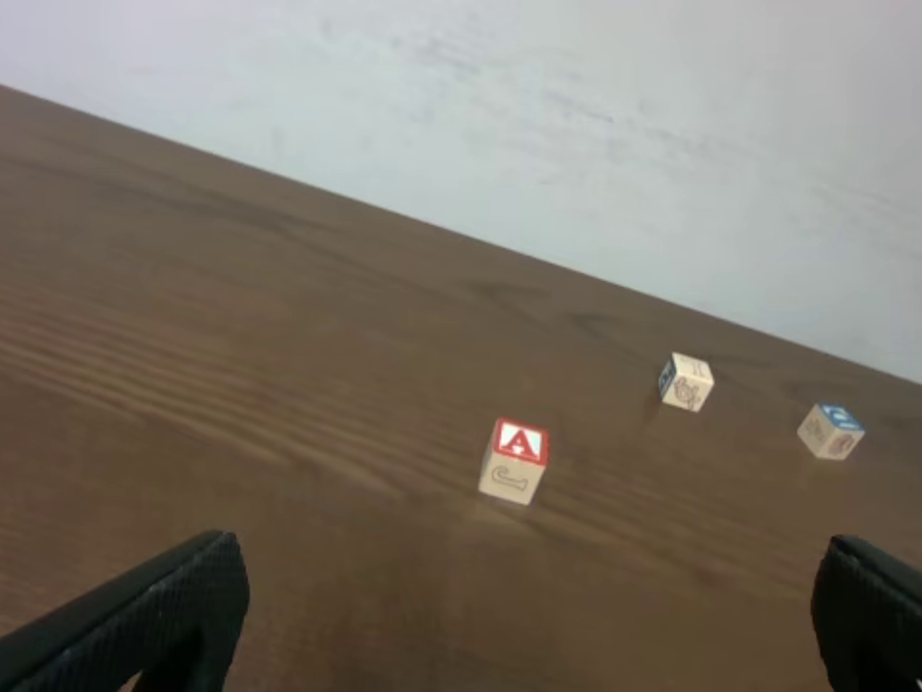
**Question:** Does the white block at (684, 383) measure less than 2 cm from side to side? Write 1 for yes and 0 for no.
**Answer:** 0

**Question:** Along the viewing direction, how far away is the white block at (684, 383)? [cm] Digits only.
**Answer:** 45.8

